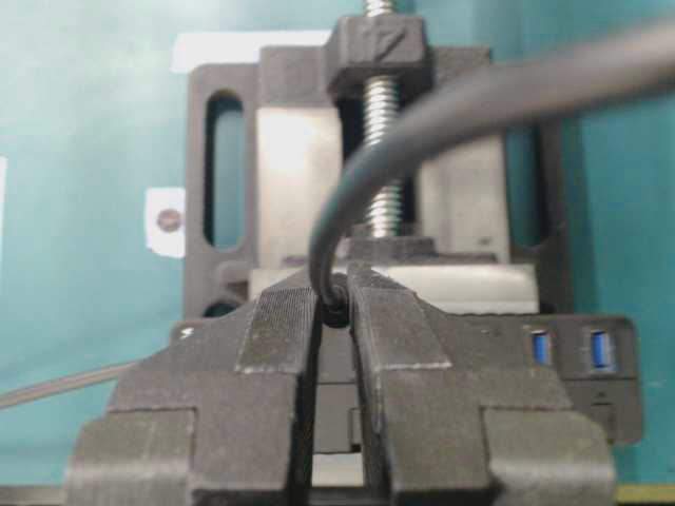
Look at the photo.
Of the surface at (x=68, y=111) and the surface at (x=502, y=302), the one in front from the camera's view is the surface at (x=502, y=302).
The estimated depth of the surface at (x=188, y=272) from the camera is 278 mm.
The distance between the lens and the surface at (x=109, y=367) is 239 mm.
The surface at (x=129, y=355) sits 281 mm from the camera.
Taking depth into account, the surface at (x=129, y=355) and the surface at (x=188, y=272) are 42 mm apart.
The surface at (x=199, y=27) is at a depth of 304 mm.
Judging by eye, the surface at (x=157, y=267) is 287 mm from the camera.
